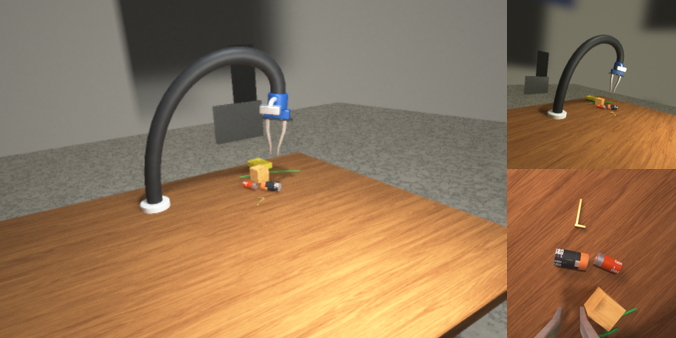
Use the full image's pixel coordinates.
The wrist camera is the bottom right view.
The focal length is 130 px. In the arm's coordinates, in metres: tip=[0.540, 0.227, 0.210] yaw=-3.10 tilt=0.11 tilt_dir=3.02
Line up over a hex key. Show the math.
Hex key: at (578, 215)
Going straight down, the gripper lands at: (568, 287)
Offset right in the picture ≈ 0.021 m
Offset up in the picture ≈ 0.143 m
Picture right, in the arm's axes = (cos(yaw), sin(yaw)) = (cos(-3.10), sin(-3.10)) = (-0.999, -0.042)
Picture up, in the arm's axes = (-sin(yaw), cos(yaw)) = (0.042, -0.999)
Move = offset right · picture right + offset up · picture up = 0.021 · (-0.999, -0.042) + 0.143 · (0.042, -0.999) = (-0.015, -0.144) m
Target = tip + move = (0.540, 0.227) + (-0.015, -0.144) = (0.525, 0.083) m
Distance to move = √((-0.015)² + (-0.144)²) = 0.145 m
Lined up before moving (within 0.02 m)? 0.145 ≥ 0.02, so no
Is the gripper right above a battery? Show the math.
Battery: at (571, 259)
Going straight down, the gripper lands at: (568, 287)
Offset right in the picture ≈ 0.003 m
Offset up in the picture ≈ 0.059 m
Picture right, in the arm's axes = (cos(yaw), sin(yaw)) = (cos(-3.10), sin(-3.10)) = (-0.999, -0.042)
Picture up, in the arm's axes = (-sin(yaw), cos(yaw)) = (0.042, -0.999)
Move = offset right · picture right + offset up · picture up = 0.003 · (-0.999, -0.042) + 0.059 · (0.042, -0.999) = (-0.001, -0.059) m
Target = tip + move = (0.540, 0.227) + (-0.001, -0.059) = (0.539, 0.168) m
Distance to move = √((-0.001)² + (-0.059)²) = 0.059 m
Lined up (within 0.02 m)? 0.059 ≥ 0.02, so no
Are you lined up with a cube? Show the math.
Cube: at (603, 309)
Going straight down, the gripper lands at: (568, 287)
Offset right in the picture ≈ 0.060 m
Offset up in the picture ≈ -0.029 m
Picture right, in the arm's axes = (cos(yaw), sin(yaw)) = (cos(-3.10), sin(-3.10)) = (-0.999, -0.042)
Picture up, in the arm's axes = (-sin(yaw), cos(yaw)) = (0.042, -0.999)
Move = offset right · picture right + offset up · picture up = 0.060 · (-0.999, -0.042) + (-0.029) · (0.042, -0.999) = (-0.061, 0.026) m
Target = tip + move = (0.540, 0.227) + (-0.061, 0.026) = (0.479, 0.253) m
Distance to move = √((-0.061)² + 0.026²) = 0.066 m
Lined up (within 0.02 m)? 0.066 ≥ 0.02, so no
